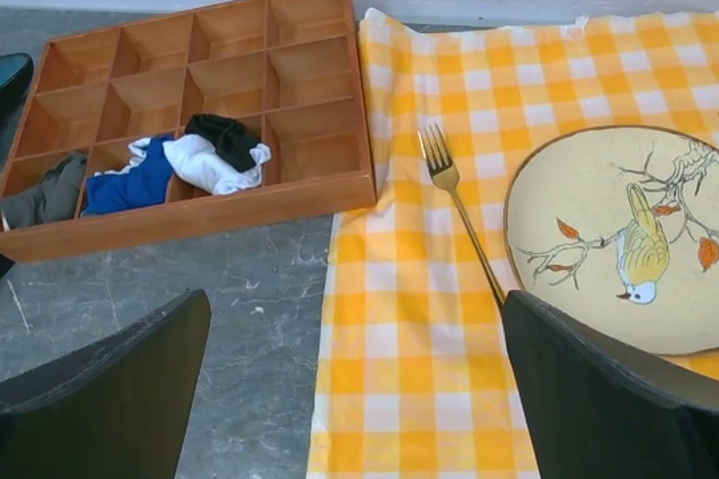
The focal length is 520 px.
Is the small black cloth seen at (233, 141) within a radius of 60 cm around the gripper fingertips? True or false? true
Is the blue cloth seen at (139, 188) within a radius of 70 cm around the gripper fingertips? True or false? true
